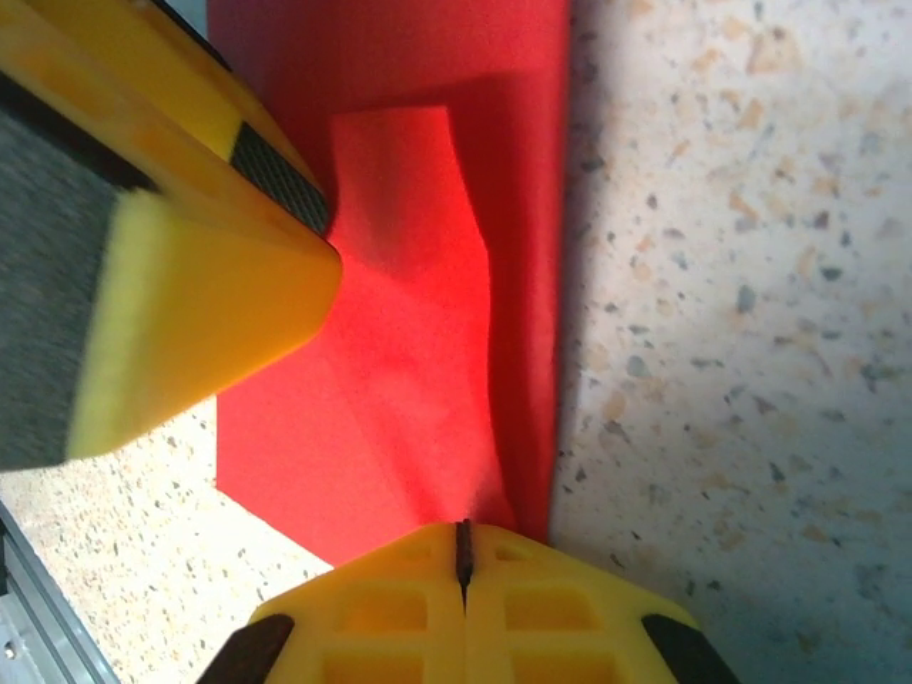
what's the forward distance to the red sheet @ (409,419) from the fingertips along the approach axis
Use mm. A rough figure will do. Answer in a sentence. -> Along the gripper's pointing direction, the red sheet lies ahead of the fingertips by 16 mm.
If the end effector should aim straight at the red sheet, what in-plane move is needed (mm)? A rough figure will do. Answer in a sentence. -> The sideways and vertical offset from the gripper's axis to the red sheet is 10 mm to the left and 16 mm up.
